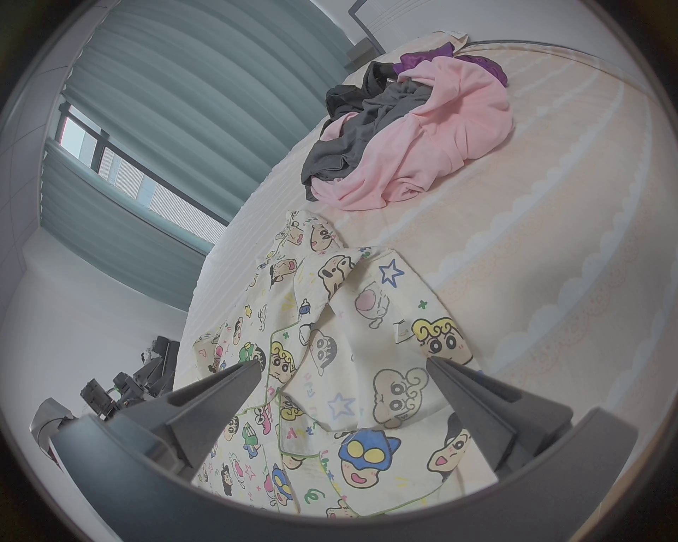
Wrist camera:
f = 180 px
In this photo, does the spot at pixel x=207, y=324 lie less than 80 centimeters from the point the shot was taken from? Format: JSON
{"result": true}

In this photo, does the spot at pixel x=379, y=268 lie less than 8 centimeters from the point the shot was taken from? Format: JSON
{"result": false}

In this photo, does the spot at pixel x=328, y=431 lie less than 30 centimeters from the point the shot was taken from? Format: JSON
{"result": true}

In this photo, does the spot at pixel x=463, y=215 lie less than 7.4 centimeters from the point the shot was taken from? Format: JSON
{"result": false}

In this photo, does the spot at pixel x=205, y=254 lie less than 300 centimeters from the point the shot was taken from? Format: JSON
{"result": true}

